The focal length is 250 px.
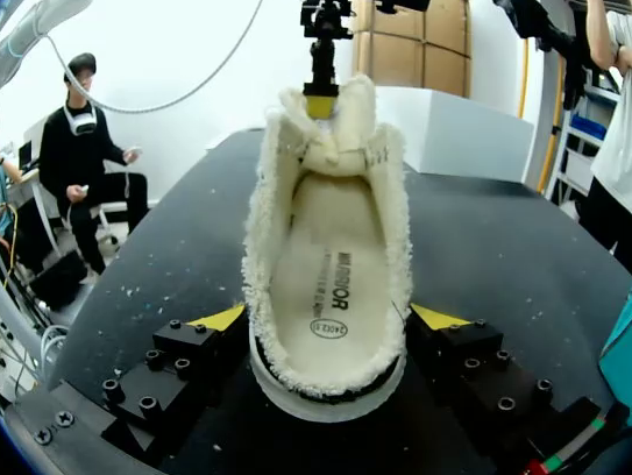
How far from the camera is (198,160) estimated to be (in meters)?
1.521

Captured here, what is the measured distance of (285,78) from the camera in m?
1.276

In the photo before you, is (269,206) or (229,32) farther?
(229,32)

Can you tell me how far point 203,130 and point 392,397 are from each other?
5.664 feet

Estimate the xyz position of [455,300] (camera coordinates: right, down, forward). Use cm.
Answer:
(9.7, 4.6, 14.9)

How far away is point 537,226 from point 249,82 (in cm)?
158.1

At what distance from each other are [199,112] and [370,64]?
44.11 inches

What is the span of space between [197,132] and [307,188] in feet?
5.312

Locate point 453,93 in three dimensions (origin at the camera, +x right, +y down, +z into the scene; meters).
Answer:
(0.889, -0.926, 1.214)

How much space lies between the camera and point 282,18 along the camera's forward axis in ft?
3.408

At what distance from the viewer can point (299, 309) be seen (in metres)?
0.118

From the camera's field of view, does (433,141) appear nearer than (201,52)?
Yes

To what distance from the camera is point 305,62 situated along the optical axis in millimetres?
1223

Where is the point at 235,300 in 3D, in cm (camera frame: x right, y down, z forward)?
(-5.2, 4.1, 14.9)

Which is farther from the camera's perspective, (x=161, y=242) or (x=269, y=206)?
(x=161, y=242)

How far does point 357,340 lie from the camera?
0.334 ft

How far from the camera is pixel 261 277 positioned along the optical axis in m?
0.099

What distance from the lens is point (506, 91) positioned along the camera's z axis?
1236 millimetres

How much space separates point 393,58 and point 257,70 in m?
0.830

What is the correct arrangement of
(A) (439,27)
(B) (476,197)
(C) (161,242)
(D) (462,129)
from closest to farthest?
(C) (161,242)
(B) (476,197)
(D) (462,129)
(A) (439,27)

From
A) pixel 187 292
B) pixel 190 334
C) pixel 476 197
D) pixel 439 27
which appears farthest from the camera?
pixel 439 27

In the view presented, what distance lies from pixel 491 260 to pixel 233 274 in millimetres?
223

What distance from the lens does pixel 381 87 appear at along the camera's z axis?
493 mm
